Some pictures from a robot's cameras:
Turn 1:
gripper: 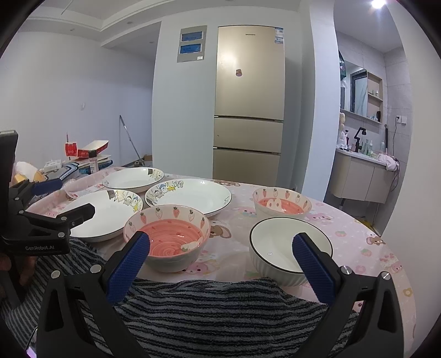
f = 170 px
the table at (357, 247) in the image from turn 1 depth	24.7 cm
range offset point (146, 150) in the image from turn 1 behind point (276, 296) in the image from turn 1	349.0 cm
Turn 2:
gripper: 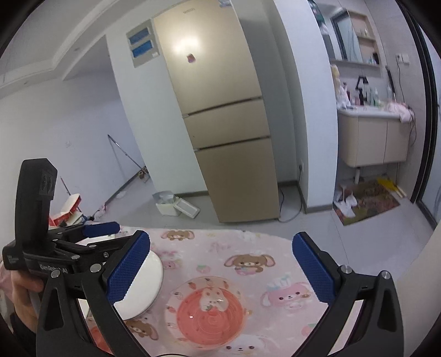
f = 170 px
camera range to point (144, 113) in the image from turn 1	326.4 cm
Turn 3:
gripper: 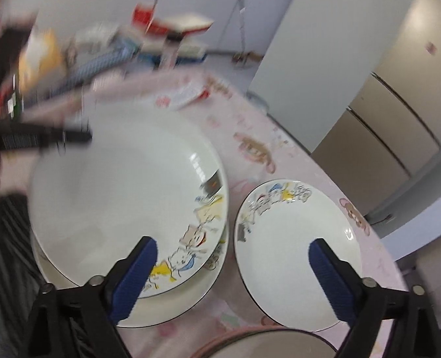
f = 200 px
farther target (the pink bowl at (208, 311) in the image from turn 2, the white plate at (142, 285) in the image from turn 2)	The white plate
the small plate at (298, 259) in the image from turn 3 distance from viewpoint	23.9 cm
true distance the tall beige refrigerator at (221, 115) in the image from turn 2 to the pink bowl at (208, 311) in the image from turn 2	98.6 cm
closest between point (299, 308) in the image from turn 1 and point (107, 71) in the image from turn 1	Point (299, 308) in the image from turn 1
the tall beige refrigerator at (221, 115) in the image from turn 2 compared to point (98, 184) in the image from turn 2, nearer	The tall beige refrigerator at (221, 115) in the image from turn 2
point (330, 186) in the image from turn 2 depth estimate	114.2 cm
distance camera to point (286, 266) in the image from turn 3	22.8 cm
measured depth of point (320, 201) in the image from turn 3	28.2 cm
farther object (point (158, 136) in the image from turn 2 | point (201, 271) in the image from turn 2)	Point (158, 136) in the image from turn 2
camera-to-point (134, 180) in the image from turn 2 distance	319.4 cm
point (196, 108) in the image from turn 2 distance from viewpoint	98.3 cm
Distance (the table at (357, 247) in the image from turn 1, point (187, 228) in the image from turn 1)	34.9 cm
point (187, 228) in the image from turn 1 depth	26.8 cm
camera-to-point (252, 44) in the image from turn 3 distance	289.5 cm
